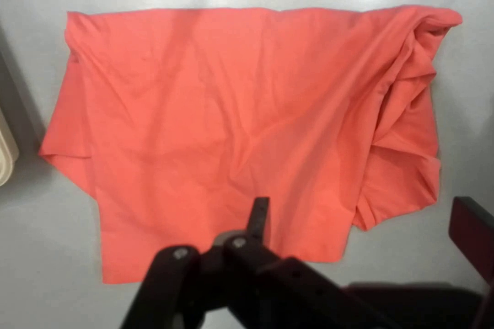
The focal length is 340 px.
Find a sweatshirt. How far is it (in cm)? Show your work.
Position in the image: (220, 128)
Opposite edges: (40, 148), (437, 142)
Size in pixels = √((437 − 40)² + (148 − 142)²) = 397 px
True size ≈ 41.9 cm
Distance = focal length × true size ÷ size in pixels = 340 × 41.9 ÷ 397 = 35.9 cm
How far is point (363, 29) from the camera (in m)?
0.314
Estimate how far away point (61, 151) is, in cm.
36.0
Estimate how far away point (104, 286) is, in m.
0.399
